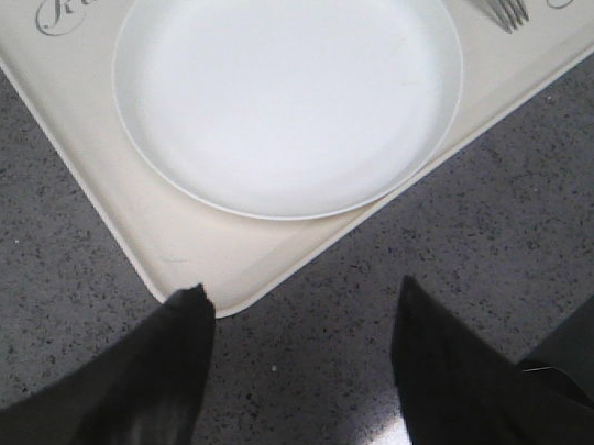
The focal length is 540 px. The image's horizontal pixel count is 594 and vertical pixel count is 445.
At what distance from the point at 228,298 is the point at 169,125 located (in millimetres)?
101

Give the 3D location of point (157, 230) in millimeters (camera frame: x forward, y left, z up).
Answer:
(277, 71, -4)

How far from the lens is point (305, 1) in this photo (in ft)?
1.065

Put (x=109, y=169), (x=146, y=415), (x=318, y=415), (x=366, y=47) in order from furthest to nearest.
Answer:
1. (x=366, y=47)
2. (x=109, y=169)
3. (x=318, y=415)
4. (x=146, y=415)

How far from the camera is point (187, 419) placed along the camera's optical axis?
0.354 feet

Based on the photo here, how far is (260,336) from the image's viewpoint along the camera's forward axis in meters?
0.258

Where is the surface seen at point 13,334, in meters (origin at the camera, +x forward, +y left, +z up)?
(0.261, 0.134, -0.053)

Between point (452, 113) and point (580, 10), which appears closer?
point (452, 113)

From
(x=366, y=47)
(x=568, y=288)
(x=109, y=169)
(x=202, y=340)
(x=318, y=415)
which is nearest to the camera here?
(x=202, y=340)

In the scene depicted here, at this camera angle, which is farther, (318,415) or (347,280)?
(347,280)

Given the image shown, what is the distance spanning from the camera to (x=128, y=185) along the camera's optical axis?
0.936 feet

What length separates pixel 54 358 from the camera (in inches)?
10.09

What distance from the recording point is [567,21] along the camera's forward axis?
1.047ft

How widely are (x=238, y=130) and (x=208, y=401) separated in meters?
0.140

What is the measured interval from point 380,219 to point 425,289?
4.2 centimetres

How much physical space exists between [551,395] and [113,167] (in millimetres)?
255

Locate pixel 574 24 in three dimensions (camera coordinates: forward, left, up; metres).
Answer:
(0.318, -0.165, 0.118)

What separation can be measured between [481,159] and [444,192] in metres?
0.029

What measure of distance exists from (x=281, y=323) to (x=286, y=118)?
113 mm

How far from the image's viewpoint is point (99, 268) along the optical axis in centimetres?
27.1

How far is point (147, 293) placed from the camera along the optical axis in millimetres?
267

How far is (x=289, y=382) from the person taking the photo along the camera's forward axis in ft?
0.821

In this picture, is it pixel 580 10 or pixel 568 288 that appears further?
pixel 580 10
